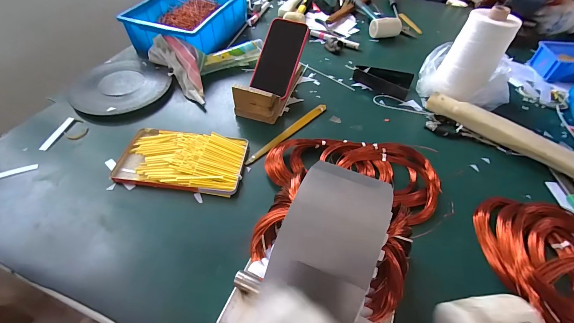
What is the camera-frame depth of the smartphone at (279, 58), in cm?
57.0
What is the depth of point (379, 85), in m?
0.615
